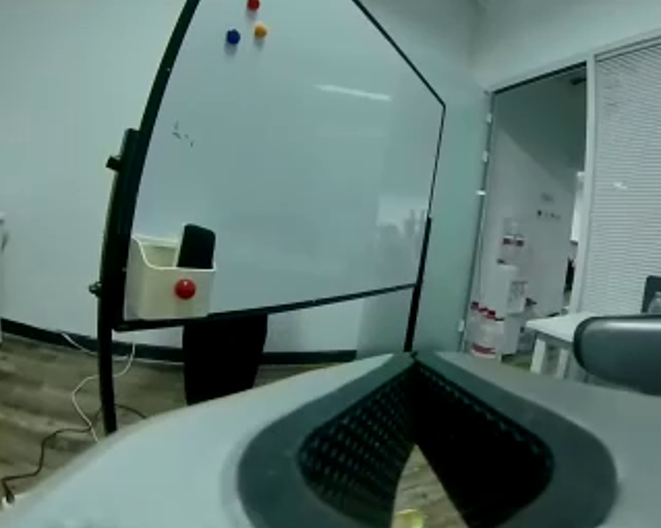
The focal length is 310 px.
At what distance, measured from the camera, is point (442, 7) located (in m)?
2.015

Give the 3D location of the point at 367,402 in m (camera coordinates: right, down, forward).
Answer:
(0.009, 0.040, 0.087)

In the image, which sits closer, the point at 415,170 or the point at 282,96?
the point at 282,96

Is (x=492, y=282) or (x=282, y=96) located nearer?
(x=282, y=96)

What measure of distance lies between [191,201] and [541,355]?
1335 mm

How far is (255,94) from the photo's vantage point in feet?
1.979

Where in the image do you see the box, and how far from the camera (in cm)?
(164, 282), 46.7 cm

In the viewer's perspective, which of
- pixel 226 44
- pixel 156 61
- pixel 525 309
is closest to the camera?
pixel 226 44

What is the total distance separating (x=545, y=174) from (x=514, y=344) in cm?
168.8

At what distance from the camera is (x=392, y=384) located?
0.322ft

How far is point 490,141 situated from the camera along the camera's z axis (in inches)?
88.63

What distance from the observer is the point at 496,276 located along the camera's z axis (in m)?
2.481

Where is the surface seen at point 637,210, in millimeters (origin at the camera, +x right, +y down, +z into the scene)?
(1560, -215, 1120)

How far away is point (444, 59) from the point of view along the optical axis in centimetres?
211.9

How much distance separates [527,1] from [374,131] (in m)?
2.336

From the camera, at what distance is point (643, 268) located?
1.105 m

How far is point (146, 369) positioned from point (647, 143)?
10.321 ft

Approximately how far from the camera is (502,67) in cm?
195.6
